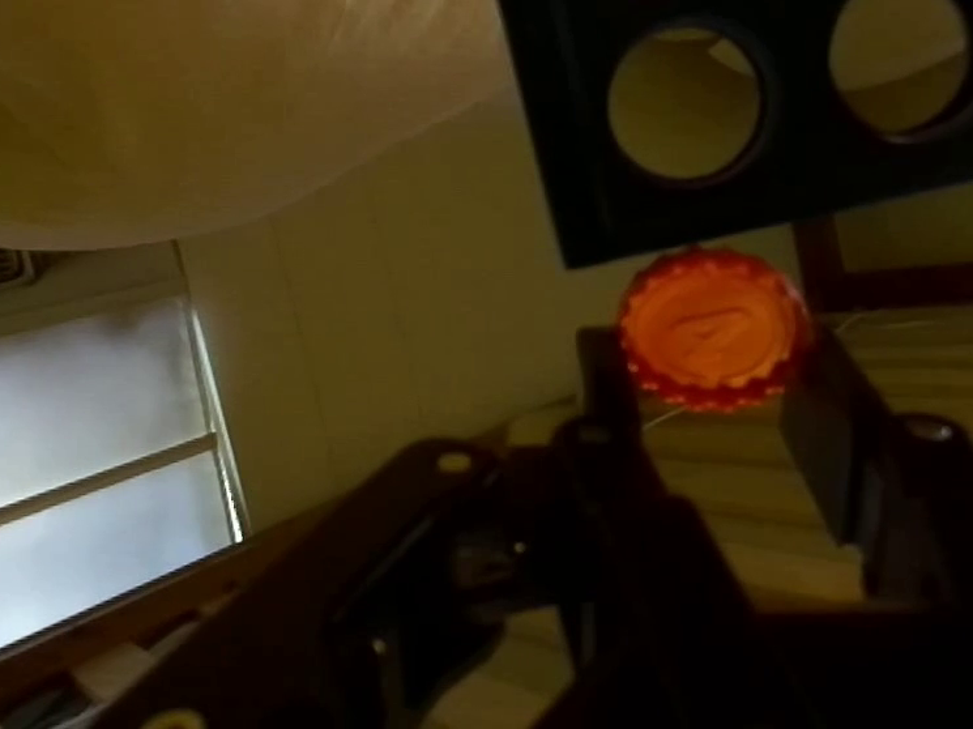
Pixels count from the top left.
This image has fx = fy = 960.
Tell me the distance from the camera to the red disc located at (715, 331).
About 0.156 m.
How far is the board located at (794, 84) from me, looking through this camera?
About 0.147 m.
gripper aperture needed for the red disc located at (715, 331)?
About 0.032 m.
